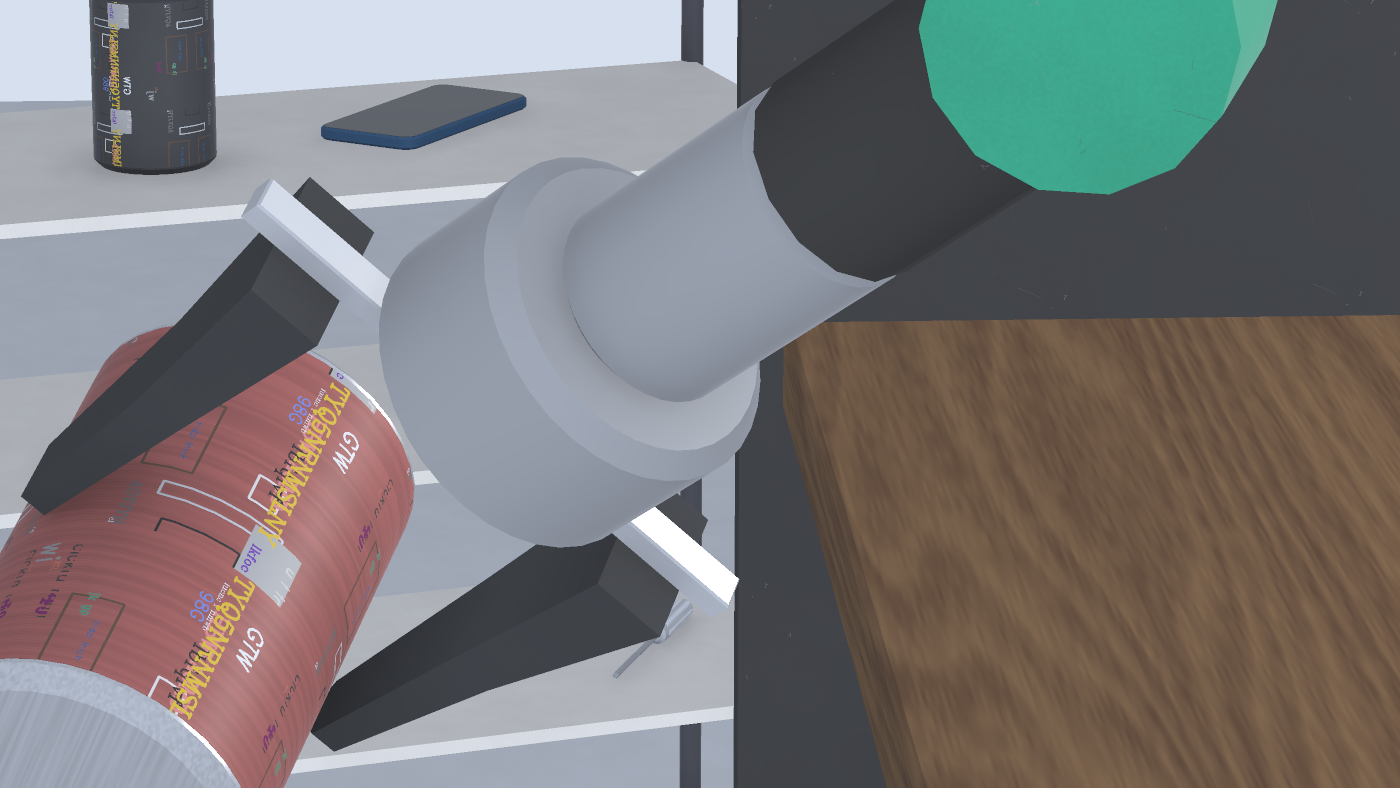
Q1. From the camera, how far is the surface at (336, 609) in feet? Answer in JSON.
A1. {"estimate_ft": 3.5}

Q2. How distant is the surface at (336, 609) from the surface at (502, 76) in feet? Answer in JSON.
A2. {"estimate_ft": 7.6}

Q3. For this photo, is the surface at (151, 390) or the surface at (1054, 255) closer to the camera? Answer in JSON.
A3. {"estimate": "surface at (151, 390)"}

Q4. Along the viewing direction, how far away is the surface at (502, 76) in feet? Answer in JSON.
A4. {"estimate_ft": 11.0}

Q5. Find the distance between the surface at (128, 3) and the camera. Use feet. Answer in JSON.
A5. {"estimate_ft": 10.1}

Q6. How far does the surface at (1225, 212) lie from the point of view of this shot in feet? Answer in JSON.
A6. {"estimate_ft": 5.6}

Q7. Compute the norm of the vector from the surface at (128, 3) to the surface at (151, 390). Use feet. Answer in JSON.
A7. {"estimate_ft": 6.8}

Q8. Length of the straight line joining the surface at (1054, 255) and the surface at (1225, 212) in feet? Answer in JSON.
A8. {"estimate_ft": 0.2}

